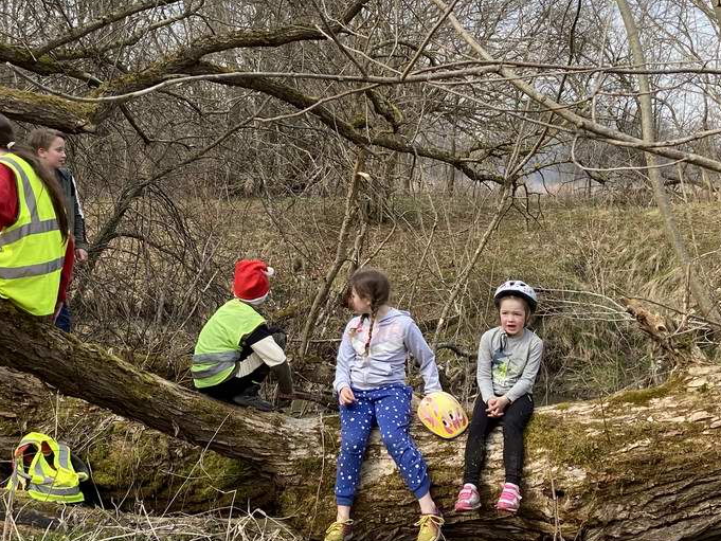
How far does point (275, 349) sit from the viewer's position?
171 inches

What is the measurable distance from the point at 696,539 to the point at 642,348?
18.9ft

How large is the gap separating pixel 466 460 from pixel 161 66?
3560 mm

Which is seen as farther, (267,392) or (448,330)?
(448,330)

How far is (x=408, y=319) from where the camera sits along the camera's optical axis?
4145 millimetres

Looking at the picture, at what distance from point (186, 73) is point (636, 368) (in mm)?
5695

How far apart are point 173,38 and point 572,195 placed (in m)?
6.62

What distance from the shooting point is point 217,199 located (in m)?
7.62

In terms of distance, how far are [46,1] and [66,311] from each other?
2.87 m

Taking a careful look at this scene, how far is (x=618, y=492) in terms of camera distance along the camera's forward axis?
141 inches

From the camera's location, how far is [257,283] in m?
4.41

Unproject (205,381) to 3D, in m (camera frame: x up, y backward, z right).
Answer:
(-0.59, -4.27, -0.82)

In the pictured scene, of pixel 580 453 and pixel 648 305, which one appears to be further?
pixel 648 305

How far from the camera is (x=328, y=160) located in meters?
6.81

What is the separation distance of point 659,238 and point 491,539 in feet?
23.7

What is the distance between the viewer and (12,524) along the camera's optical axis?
3.15 m

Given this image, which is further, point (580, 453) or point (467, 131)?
point (467, 131)

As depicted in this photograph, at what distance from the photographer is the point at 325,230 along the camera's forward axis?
7610 mm

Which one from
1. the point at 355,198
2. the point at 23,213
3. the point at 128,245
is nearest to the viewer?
the point at 23,213

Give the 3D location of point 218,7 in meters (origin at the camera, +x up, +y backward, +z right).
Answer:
(2.40, -7.42, -1.30)

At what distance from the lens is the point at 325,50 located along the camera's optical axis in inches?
279

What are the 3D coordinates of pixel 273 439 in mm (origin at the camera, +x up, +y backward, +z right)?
(-864, -4122, -443)

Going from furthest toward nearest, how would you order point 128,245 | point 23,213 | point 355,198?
point 128,245, point 355,198, point 23,213
